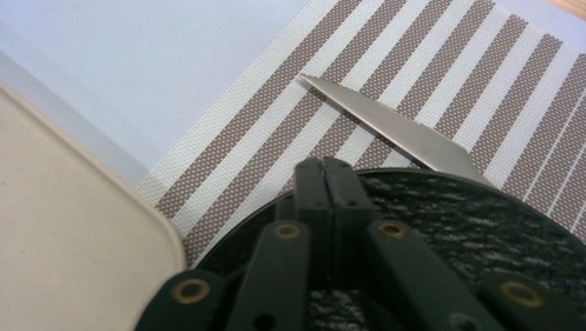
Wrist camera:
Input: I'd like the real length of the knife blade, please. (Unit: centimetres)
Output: 11.7 centimeters
